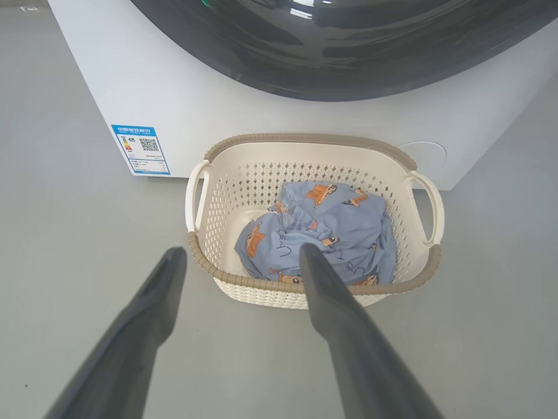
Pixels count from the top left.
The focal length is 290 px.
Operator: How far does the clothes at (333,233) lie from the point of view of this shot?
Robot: 13.9 inches
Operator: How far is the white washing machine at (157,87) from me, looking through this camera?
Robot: 13.3 inches
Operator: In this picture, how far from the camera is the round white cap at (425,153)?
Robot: 17.4 inches
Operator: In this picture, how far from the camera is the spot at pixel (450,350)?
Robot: 15.3 inches
